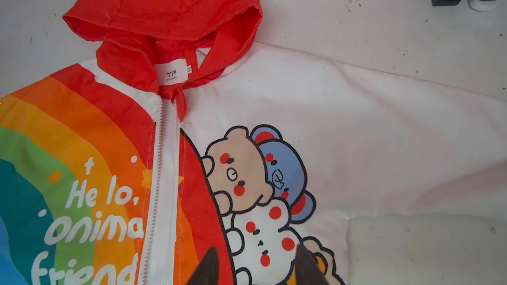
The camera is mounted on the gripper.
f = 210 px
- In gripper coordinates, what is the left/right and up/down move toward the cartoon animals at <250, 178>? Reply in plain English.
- Shift 1.4 centimetres to the left and 5.6 centimetres down.
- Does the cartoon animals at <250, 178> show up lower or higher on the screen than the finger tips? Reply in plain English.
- The cartoon animals at <250, 178> is higher in the image.
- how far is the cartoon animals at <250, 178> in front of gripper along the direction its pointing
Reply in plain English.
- Still 13.1 centimetres.
